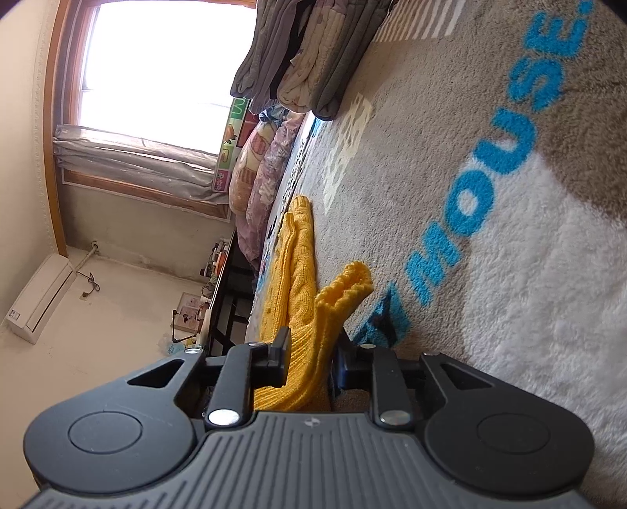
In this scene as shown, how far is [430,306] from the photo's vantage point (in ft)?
0.390

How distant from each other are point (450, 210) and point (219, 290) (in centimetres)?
179.1

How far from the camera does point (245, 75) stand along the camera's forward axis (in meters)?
0.401

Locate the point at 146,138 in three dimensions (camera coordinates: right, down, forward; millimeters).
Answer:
(-1108, -857, 1625)

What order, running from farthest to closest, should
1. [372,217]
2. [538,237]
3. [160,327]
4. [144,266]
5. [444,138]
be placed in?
[144,266] → [160,327] → [372,217] → [444,138] → [538,237]

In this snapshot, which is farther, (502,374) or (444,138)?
(444,138)

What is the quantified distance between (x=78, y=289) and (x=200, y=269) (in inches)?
45.94

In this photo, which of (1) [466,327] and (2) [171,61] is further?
(2) [171,61]

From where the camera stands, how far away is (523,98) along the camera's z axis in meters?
0.076

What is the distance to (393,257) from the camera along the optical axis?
0.161 meters

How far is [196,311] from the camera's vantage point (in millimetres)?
2185

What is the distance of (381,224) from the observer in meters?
0.185

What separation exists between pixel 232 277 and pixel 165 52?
182.1 cm

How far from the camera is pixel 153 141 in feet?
5.369

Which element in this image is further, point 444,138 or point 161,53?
point 161,53

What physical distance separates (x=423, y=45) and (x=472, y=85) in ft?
0.331

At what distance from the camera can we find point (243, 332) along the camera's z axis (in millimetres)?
2292

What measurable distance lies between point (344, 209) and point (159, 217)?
87.06 inches

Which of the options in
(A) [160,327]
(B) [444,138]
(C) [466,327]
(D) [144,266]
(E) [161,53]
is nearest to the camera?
(C) [466,327]

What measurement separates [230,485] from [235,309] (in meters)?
2.476

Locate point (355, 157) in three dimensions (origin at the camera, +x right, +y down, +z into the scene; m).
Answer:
(0.046, -0.110, 0.284)

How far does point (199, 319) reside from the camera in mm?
2068

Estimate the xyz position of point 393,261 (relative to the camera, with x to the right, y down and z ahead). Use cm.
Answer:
(4.7, -0.2, 16.0)
